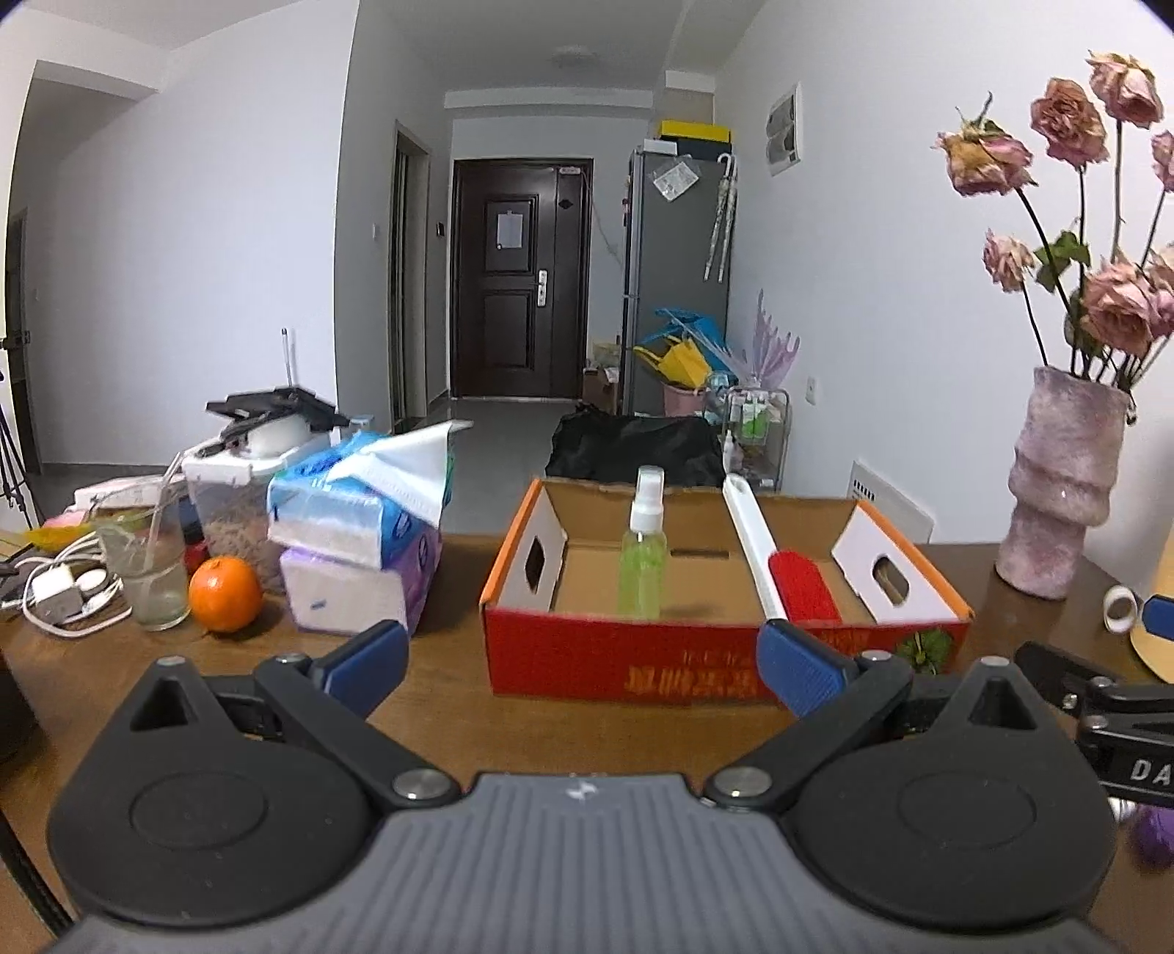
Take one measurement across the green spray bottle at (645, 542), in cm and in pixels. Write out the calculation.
Physical size ≈ 3.1 cm
Opposite edges: (622, 539), (667, 545)
Size in the image = √((667 − 622)² + (545 − 539)²) = 45 px
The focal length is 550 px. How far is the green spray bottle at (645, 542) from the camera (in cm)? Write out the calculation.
Depth = focal length × physical size ÷ size in the image = 550 × 3.1 ÷ 45 = 37.9 cm
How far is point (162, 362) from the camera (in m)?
2.327
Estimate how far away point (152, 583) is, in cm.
34.2
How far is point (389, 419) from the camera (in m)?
3.337
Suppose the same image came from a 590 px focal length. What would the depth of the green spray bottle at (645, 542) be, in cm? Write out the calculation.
Depth = focal length × physical size ÷ size in the image = 590 × 3.1 ÷ 45 = 40.6 cm
